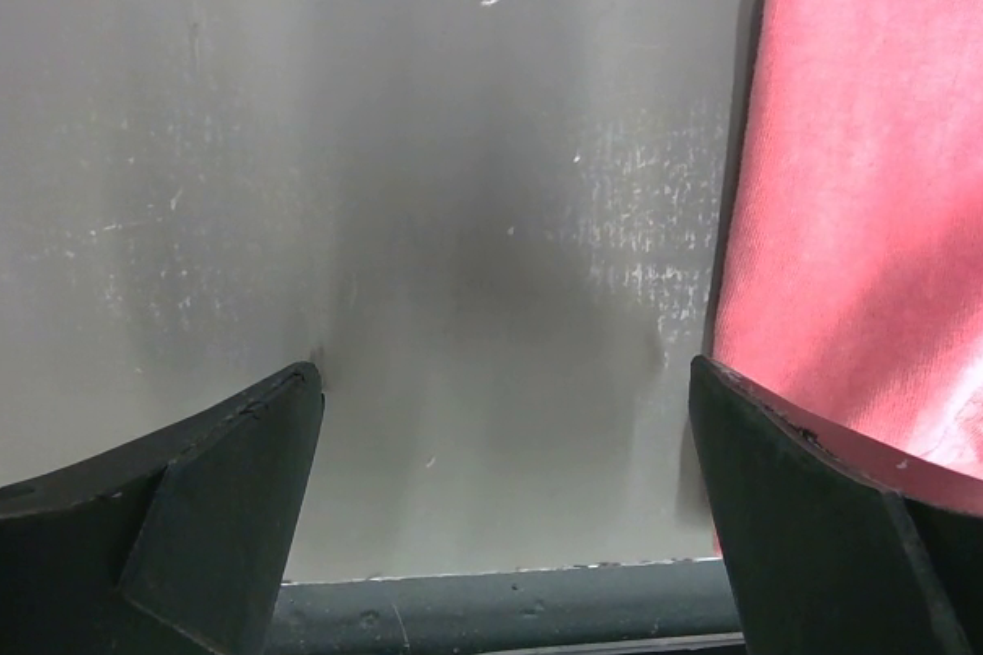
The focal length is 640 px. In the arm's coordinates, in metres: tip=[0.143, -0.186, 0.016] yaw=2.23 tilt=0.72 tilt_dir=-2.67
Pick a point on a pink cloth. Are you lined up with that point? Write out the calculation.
Pink cloth: at (866, 291)
Going straight down, the gripper lands at: (496, 365)
Error right in the image ≈ 0.089 m
Error up in the image ≈ 0.018 m
Image right, in the arm's axes = (cos(yaw), sin(yaw)) = (cos(2.23), sin(2.23)) = (-0.612, 0.790)
Image up, in the arm's axes = (-sin(yaw), cos(yaw)) = (-0.790, -0.612)
Move = error right * image right + error up * image up = 0.089 * (-0.612, 0.790) + 0.018 * (-0.790, -0.612) = (-0.069, 0.059) m
New position = tip + move = (0.143, -0.186) + (-0.069, 0.059) = (0.074, -0.127) m
Length of the move = sqrt((-0.069)^2 + 0.059^2) = 0.091 m
Lined up (within 0.02 m)? 0.091 >= 0.02, so no
